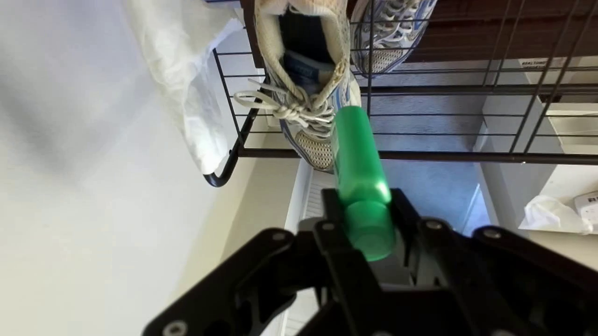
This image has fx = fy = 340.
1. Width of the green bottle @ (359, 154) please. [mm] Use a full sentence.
The real width of the green bottle @ (359, 154) is roughly 23 millimetres.
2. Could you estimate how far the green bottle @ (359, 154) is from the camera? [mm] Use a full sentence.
From where the picture was taken, the green bottle @ (359, 154) is about 171 millimetres away.
